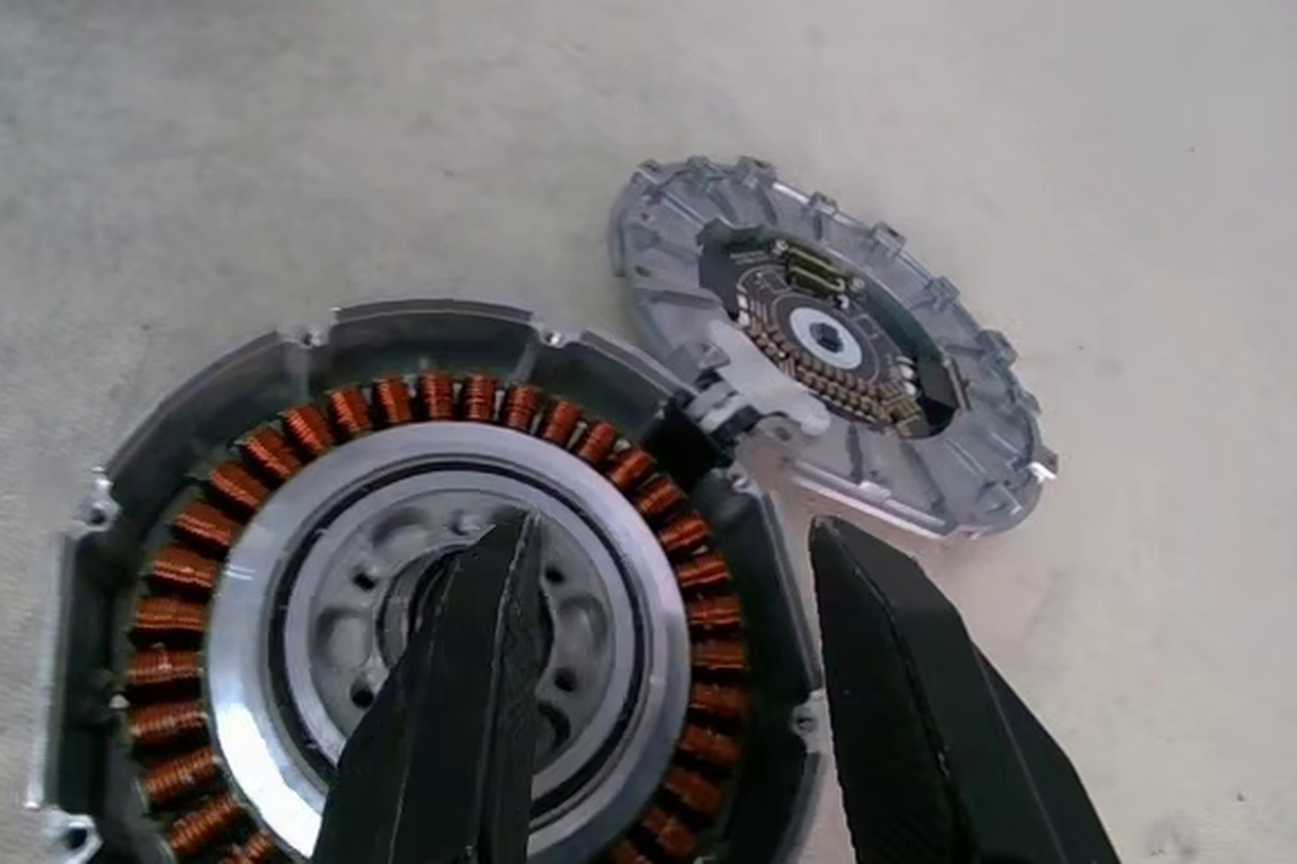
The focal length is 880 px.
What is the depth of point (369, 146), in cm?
17.7
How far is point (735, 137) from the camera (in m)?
0.214
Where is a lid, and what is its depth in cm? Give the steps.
Location: (818, 340)
Edges: (612, 217), (1049, 478)
Apparent size = sqrt((1049 - 612)**2 + (478 - 217)**2) = 509 px
True size ~ 9.2 cm
Depth = focal length * true size / apparent size = 880 * 9.2 / 509 = 15.9 cm
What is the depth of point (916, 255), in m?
0.207
